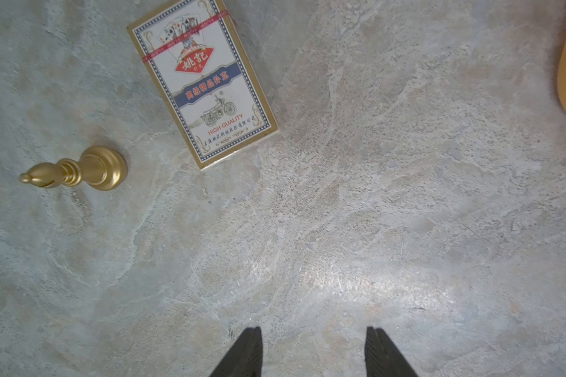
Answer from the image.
Question: What's the storage box's width, in mm? Number only.
Answer: 56

Question: what depth is the storage box at
I need it in mm. Number only.
Answer: 147

